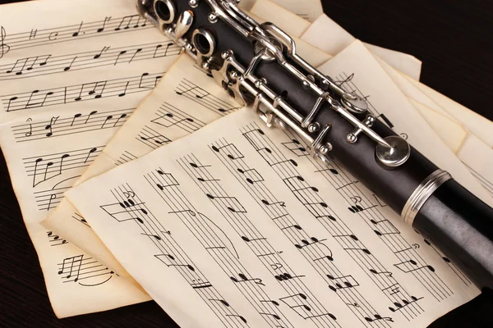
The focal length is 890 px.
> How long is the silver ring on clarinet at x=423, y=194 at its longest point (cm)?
roughly 3.6 cm
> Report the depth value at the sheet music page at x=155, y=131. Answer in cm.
roughly 57.6 cm
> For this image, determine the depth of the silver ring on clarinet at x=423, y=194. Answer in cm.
roughly 51.1 cm
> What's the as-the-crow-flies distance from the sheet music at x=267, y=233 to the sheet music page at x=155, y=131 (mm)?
roughly 102 mm
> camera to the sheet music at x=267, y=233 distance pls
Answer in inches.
roughly 21.3 in
